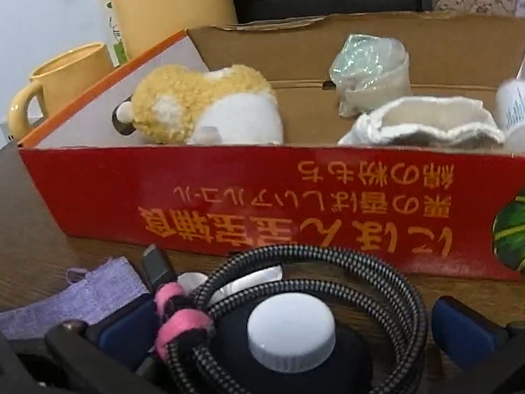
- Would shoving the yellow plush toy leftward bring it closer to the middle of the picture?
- no
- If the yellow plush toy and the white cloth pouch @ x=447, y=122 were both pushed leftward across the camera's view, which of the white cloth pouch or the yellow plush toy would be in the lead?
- the yellow plush toy
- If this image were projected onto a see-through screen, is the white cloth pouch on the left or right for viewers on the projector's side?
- right
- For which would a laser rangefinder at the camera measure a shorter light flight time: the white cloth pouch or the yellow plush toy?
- the white cloth pouch
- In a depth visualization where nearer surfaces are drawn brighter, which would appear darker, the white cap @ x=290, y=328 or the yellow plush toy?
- the yellow plush toy
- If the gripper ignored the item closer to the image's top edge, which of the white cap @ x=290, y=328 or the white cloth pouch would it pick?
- the white cap
